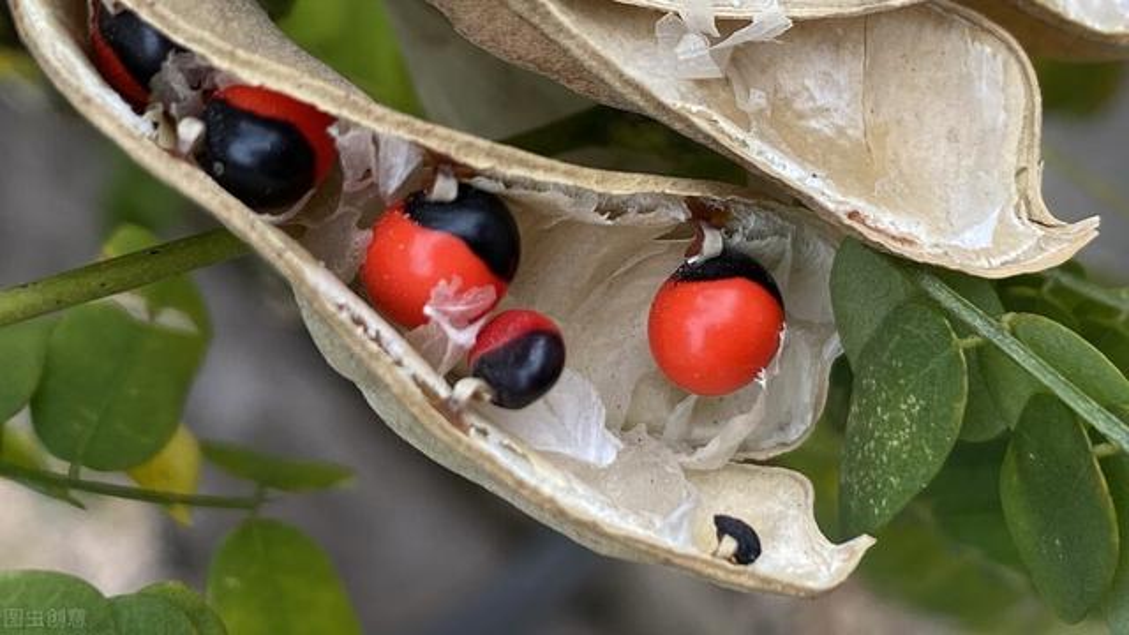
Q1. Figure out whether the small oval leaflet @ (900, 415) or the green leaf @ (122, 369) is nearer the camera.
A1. The small oval leaflet

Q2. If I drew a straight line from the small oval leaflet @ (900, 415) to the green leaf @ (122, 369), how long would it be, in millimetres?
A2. 44 millimetres

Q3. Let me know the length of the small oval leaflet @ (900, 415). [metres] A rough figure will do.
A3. 0.01 metres

